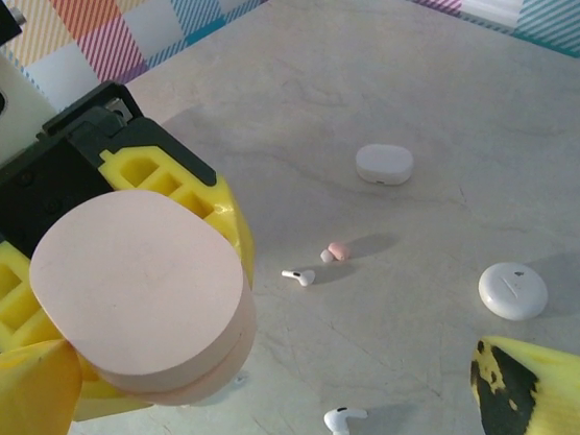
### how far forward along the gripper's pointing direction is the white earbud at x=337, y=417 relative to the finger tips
13.6 cm or so.

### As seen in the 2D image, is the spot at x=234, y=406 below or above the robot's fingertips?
In the 2D image, the spot at x=234, y=406 is below the robot's fingertips.

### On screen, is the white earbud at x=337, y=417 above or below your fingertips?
In the photo, the white earbud at x=337, y=417 is below the fingertips.

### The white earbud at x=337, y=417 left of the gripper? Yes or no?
No

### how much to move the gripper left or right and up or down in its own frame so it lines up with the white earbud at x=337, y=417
Move 5.0 cm right and 20.5 cm down.

